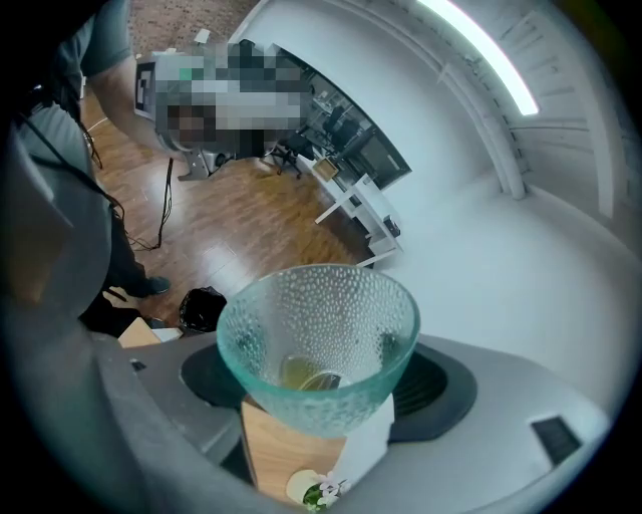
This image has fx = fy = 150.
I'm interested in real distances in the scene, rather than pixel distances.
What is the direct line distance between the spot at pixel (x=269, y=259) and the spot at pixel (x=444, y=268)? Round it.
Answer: 5 ft.
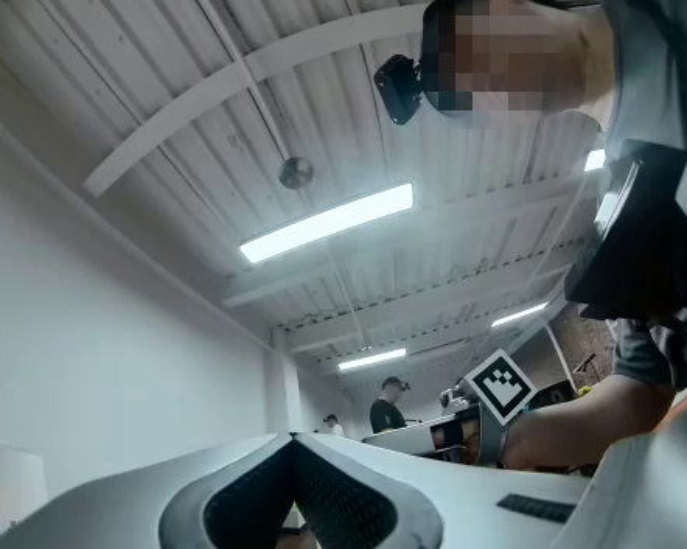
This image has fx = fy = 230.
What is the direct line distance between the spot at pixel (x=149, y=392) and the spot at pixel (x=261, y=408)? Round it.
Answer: 5 ft.
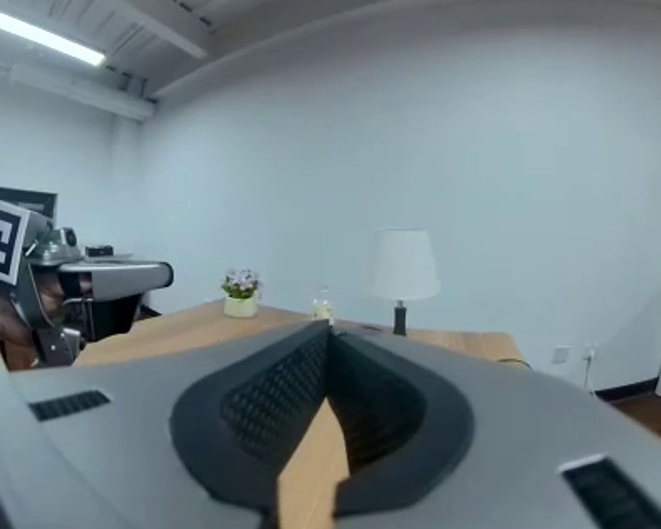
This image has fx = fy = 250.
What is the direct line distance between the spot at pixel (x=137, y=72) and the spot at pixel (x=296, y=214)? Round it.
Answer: 9 ft.
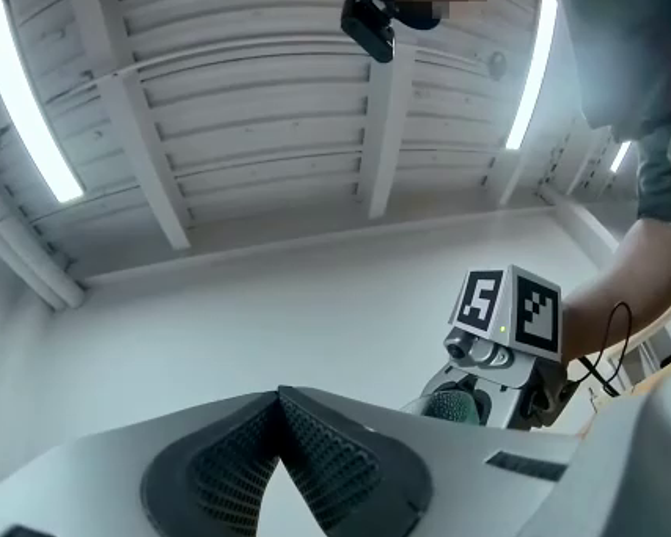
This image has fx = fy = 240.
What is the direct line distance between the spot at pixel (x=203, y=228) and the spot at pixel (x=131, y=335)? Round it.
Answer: 3 ft.
